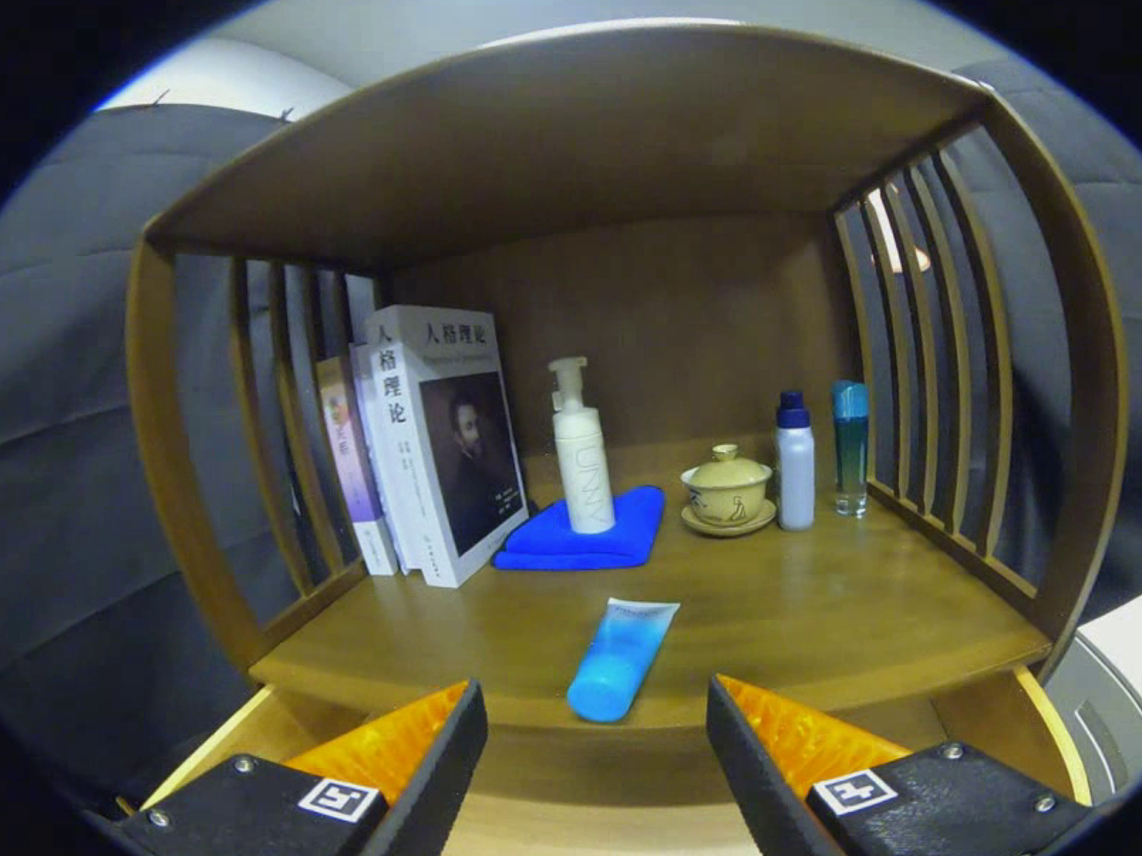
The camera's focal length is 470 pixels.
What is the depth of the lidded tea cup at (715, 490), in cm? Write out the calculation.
Physical span ~ 7.1 cm
Opposite edges: (686, 490), (767, 490)
Span in pixels = 767 - 686 = 81 px
Distance from the camera = focal length * physical span / span in pixels = 470 * 7.1 / 81 = 41.2 cm
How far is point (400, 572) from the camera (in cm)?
41.9
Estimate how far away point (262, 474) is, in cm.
30.8
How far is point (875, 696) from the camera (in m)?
0.169
